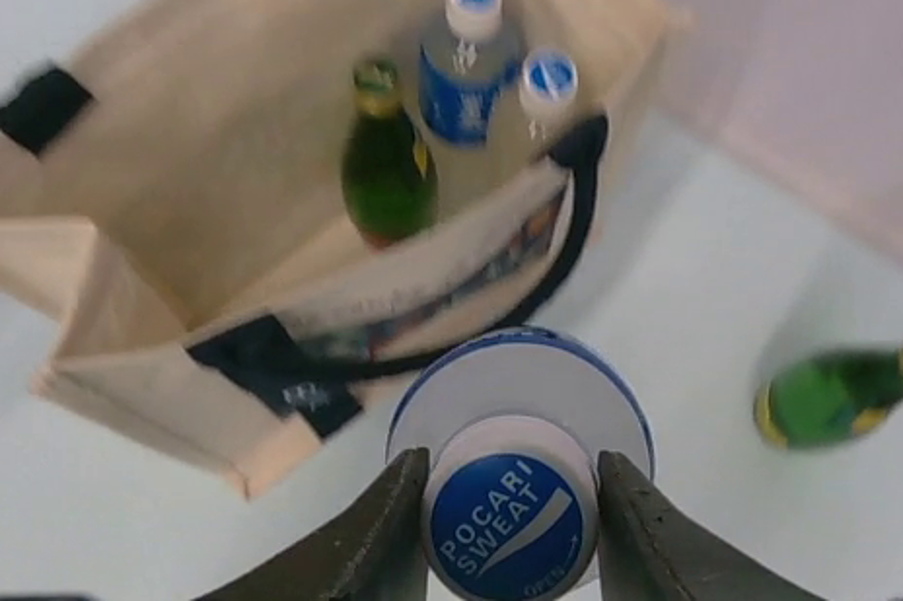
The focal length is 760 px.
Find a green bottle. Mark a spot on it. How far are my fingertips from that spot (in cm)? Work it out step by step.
Where the fingertips would meet: pixel (516, 461), depth ≈ 14.9 cm
Green bottle: pixel (835, 395), depth ≈ 47.6 cm
Ahead = object depth - fingertip depth = 47.6 - 14.9 = 32.7 cm
Right of the fingertips ≈ 19.8 cm
Down from the fingertips ≈ -0.4 cm
Total distance = √(ahead² + right² + down²) = √(32.7² + 19.8² + (-0.4)²) = 38.2 cm
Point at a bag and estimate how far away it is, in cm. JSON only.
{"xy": [148, 197], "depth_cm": 43.0}
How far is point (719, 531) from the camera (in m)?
0.560
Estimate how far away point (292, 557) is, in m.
0.092
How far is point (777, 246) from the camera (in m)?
0.620
